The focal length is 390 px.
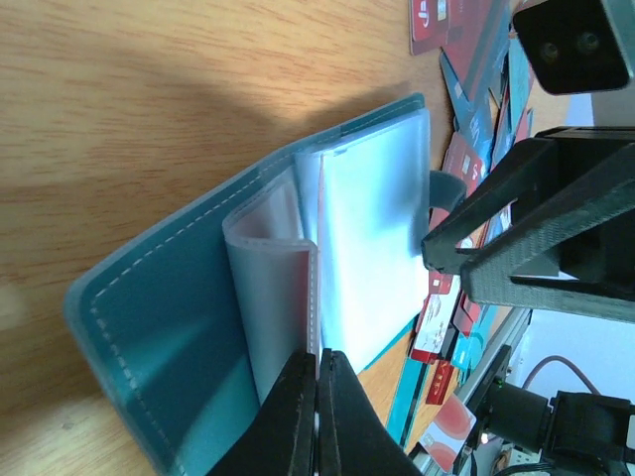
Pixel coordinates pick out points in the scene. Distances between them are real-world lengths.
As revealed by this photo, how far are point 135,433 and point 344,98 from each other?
0.392 ft

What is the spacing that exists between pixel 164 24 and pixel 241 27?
0.022 m

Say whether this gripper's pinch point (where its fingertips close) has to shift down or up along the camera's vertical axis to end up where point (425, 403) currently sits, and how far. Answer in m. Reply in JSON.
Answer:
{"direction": "down", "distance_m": 0.096}

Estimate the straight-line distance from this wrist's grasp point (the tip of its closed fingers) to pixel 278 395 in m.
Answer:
0.027

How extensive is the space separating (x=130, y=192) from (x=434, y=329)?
0.223m

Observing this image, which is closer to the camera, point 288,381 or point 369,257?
point 288,381

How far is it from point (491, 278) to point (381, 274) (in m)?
0.042

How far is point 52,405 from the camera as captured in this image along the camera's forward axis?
0.081 meters

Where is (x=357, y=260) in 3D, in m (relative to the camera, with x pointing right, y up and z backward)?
(0.016, -0.009, -0.142)

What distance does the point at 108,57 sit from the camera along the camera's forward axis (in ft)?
0.249

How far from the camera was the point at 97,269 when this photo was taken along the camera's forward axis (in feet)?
0.266

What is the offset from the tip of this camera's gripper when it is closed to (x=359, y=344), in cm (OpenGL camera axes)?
(1.8, -1.1, -6.2)

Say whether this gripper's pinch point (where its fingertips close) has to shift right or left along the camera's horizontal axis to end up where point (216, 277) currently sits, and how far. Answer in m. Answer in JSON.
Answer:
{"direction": "left", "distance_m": 0.026}

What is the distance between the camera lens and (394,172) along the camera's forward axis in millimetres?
149

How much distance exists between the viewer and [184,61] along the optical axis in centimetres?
8.8

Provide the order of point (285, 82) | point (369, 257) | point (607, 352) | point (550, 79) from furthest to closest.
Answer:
point (607, 352) > point (550, 79) > point (369, 257) > point (285, 82)

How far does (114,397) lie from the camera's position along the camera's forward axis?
86 mm

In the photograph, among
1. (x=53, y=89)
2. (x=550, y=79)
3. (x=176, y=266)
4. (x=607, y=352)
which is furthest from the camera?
(x=607, y=352)

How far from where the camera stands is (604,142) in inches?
5.92

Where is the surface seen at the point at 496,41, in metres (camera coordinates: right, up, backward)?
(0.114, 0.122, -0.242)

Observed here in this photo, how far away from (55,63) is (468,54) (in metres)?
0.207

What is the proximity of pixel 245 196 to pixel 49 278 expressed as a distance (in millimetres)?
49

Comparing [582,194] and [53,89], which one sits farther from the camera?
[582,194]

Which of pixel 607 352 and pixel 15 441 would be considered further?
pixel 607 352

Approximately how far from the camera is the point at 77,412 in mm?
86

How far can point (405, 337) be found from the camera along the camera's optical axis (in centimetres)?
23.3

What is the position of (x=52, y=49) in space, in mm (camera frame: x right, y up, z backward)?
(-47, 33, -69)
